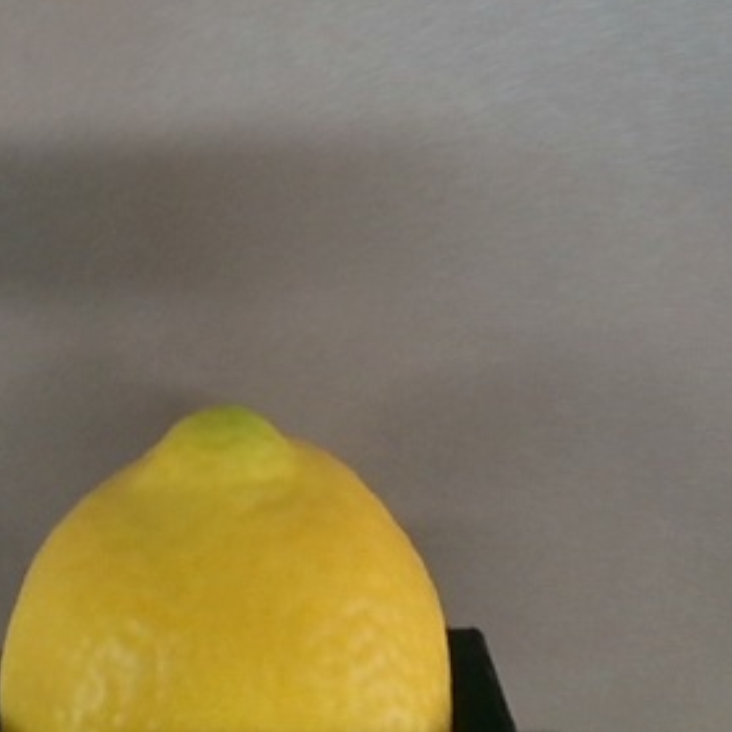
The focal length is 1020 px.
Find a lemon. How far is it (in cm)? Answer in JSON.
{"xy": [227, 680], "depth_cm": 11.7}
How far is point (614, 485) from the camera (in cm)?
20.3
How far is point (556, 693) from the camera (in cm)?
21.2
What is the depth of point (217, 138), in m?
0.192
